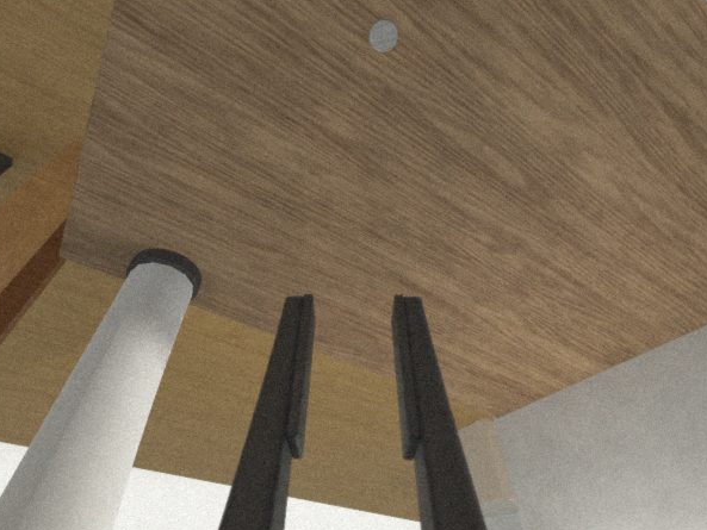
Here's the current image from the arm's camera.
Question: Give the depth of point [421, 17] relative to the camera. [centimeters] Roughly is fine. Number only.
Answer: 30

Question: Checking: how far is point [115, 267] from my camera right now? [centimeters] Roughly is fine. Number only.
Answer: 50

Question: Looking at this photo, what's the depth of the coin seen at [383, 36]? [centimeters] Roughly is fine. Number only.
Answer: 31

